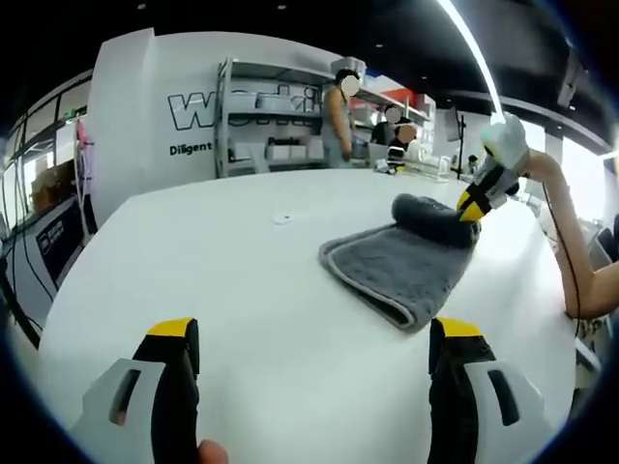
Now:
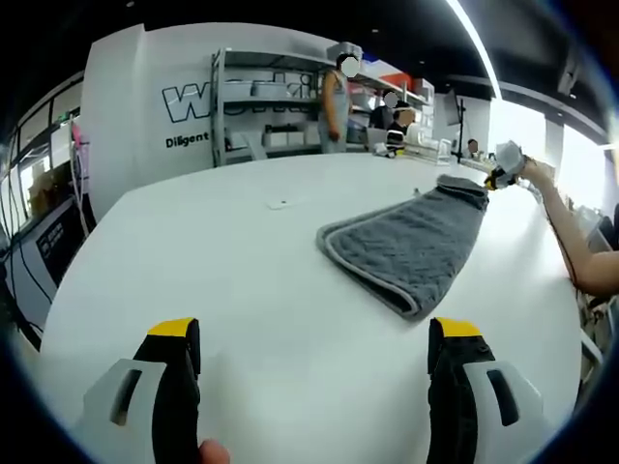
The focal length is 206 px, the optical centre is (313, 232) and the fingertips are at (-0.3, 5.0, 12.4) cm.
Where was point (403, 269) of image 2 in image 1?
[401, 285]
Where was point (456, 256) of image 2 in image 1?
[452, 272]
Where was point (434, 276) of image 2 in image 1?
[430, 292]
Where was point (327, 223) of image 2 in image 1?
[329, 240]
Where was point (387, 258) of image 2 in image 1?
[386, 274]
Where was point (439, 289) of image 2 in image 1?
[435, 303]
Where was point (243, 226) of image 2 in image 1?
[247, 239]
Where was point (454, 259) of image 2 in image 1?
[449, 275]
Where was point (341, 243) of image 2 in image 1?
[343, 259]
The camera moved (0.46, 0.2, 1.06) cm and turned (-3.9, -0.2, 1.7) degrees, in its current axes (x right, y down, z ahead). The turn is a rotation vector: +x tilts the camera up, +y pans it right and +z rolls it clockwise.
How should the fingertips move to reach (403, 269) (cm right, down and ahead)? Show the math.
Same point in image 1: (401, 285)
Lens distortion: small
Without the rotation = (401, 285) rotated by (3.9, 0.2, -1.7) degrees = (402, 268)
Parallax in x = 402 − 403 = -1 px, too small to triangulate
Estimated depth ≈ 20.2 cm
Right of the camera ≈ 9.6 cm
Down from the camera ≈ 4.0 cm
Offset = (right, down, depth) − fingertips = (9.6, 4.0, 20.2) − (-0.3, 5.0, 12.4) = (9.9, -1.0, 7.8) cm
Would the fingertips close on that exact spot? no
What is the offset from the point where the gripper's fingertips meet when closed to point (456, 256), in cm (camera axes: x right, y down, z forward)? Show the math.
Same point in image 1: (452, 272)
Lens distortion: too large to triangulate
Estimated depth ≈ 22.2 cm
Right of the camera ≈ 19.0 cm
Down from the camera ≈ 3.2 cm
Offset = (right, down, depth) − fingertips = (19.0, 3.2, 22.2) − (-0.3, 5.0, 12.4) = (19.3, -1.8, 9.8) cm
Would the fingertips close on that exact spot? no
